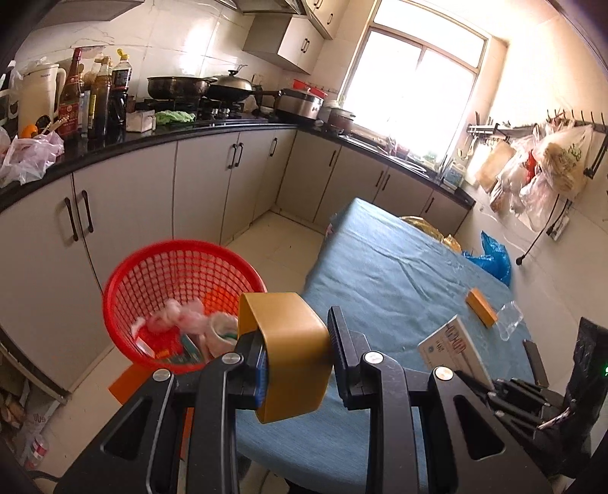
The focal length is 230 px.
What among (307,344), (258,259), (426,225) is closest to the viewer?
(307,344)

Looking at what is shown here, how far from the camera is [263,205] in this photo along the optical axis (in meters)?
1.678

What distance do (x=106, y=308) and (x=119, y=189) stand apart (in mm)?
504

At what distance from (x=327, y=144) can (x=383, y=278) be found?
4.635 ft

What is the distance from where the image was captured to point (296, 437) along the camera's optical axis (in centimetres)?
15.9

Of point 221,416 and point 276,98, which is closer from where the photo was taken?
point 221,416

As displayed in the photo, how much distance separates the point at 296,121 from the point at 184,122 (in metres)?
1.056

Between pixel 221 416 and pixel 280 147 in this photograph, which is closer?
pixel 221 416

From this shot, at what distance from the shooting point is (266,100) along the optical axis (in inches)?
62.47

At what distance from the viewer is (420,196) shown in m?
1.495

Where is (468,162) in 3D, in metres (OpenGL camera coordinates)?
(1.427, 0.777, -1.527)

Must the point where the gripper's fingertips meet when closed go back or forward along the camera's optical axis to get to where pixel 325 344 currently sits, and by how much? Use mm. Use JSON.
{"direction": "back", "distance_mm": 32}

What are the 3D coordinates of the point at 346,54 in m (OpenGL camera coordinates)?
(0.401, 1.807, -1.536)

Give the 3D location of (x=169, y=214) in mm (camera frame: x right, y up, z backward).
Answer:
(-507, 143, -779)

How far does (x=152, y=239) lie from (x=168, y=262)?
0.565 m

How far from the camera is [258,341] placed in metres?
0.090

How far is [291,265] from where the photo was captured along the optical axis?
4.873 ft

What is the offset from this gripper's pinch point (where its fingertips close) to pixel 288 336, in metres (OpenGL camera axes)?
(-0.005, -0.001, 0.036)

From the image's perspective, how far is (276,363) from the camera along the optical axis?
0.285ft

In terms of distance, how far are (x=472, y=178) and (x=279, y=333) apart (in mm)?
1985

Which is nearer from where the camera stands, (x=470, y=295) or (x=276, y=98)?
(x=470, y=295)

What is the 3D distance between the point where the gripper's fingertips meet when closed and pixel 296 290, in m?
1.210

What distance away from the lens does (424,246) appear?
595mm

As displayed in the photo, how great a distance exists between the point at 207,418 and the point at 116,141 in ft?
2.228

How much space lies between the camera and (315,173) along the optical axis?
167.9 cm

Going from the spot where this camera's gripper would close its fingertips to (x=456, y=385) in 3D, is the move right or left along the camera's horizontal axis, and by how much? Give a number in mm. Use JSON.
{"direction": "right", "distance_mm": 52}

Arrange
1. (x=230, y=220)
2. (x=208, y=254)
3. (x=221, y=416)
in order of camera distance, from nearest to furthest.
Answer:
(x=221, y=416), (x=208, y=254), (x=230, y=220)
